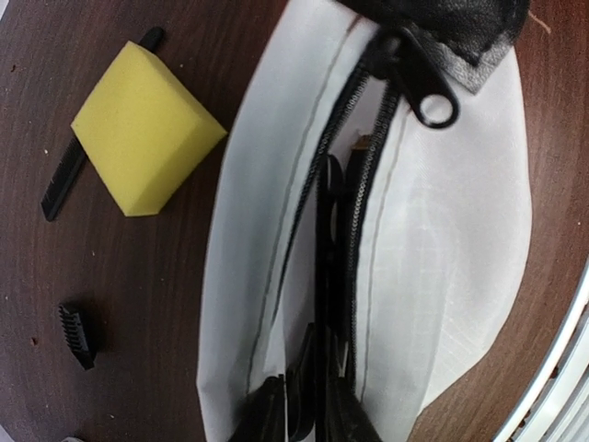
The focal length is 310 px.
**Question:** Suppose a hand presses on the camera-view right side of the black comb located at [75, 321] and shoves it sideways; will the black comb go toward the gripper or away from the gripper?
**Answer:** Away from the gripper.

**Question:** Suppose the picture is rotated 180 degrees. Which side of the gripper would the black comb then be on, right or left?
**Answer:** Right.

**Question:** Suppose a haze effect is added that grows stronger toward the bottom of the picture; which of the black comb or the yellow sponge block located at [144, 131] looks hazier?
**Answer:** The black comb.

